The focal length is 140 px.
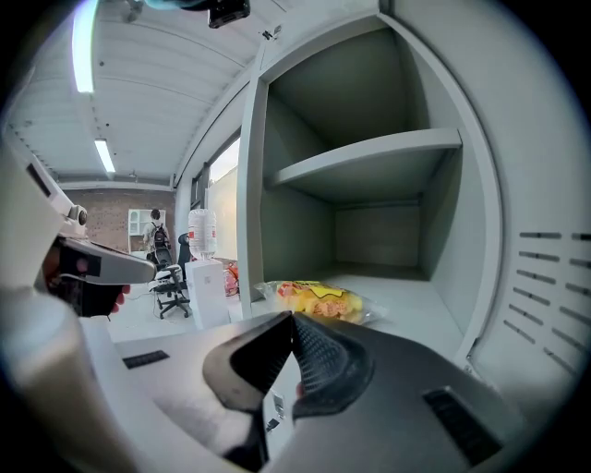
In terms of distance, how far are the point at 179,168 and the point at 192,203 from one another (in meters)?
0.869

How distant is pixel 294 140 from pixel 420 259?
463 mm

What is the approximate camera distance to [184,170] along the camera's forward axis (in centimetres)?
230.2

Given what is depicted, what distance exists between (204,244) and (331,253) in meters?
1.109

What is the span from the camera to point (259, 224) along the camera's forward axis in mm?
200

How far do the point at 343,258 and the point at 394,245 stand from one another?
0.613 feet

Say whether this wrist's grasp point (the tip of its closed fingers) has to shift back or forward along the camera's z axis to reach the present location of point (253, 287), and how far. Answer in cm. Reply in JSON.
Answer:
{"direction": "forward", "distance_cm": 8.9}

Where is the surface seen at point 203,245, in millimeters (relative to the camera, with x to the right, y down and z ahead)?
(-805, 45, 1089)

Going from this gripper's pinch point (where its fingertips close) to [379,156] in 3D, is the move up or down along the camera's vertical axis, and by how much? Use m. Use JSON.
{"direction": "up", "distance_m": 0.151}

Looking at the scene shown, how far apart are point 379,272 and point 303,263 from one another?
20.8 cm

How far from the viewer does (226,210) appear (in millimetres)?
1785

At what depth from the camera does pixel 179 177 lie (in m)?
2.568

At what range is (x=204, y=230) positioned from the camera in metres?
1.086

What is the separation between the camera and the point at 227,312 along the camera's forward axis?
47.72 inches

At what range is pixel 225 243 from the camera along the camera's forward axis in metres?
1.854

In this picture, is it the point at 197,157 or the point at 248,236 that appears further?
the point at 197,157

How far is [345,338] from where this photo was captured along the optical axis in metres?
0.059

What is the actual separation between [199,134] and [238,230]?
2453 mm

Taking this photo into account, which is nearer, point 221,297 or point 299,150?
point 299,150

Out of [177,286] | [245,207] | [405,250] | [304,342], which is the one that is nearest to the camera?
[304,342]

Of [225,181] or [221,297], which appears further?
[225,181]

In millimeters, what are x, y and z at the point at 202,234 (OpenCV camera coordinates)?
(-806, -51, 1076)

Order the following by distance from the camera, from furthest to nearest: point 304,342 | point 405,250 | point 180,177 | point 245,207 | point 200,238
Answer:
point 180,177, point 200,238, point 405,250, point 245,207, point 304,342

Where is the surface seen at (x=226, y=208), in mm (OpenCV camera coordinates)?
(-952, -437, 1781)

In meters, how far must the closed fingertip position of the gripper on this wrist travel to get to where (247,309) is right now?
0.130

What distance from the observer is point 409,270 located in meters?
0.322

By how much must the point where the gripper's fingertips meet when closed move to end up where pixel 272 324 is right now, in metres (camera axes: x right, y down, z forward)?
(-0.008, 0.003, -0.023)
